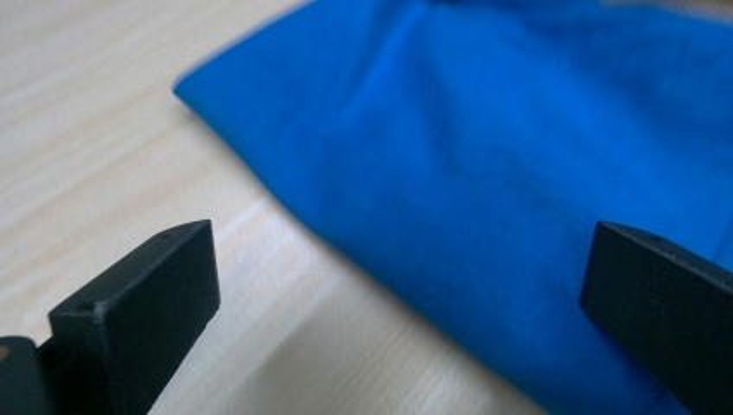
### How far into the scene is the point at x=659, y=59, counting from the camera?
14.8 centimeters

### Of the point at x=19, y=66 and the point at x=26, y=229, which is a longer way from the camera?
the point at x=19, y=66

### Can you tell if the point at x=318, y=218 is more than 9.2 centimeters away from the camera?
yes

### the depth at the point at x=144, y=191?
14.5 centimeters

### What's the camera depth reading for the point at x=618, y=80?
15.0 centimeters

